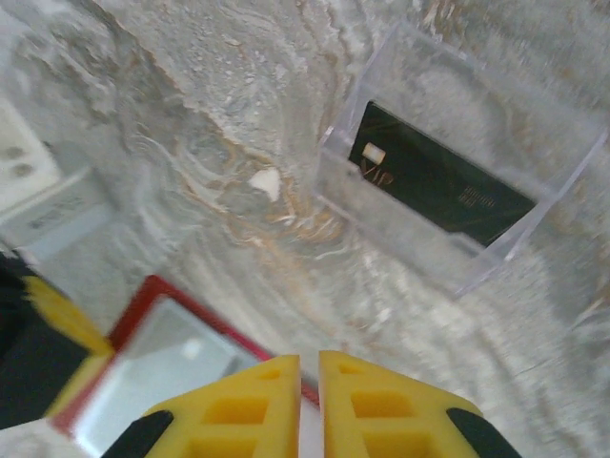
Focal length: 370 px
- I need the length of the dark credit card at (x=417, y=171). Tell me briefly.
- Maybe 8.6 centimeters.
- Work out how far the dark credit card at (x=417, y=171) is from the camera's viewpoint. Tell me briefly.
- The depth is 18.5 centimeters.
